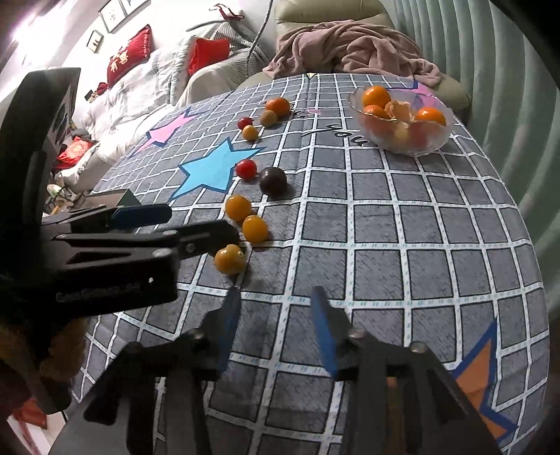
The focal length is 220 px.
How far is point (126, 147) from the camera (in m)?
1.11
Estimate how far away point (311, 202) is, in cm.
17.5
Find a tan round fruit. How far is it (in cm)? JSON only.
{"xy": [228, 259], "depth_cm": 14.5}
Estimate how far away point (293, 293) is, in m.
0.14
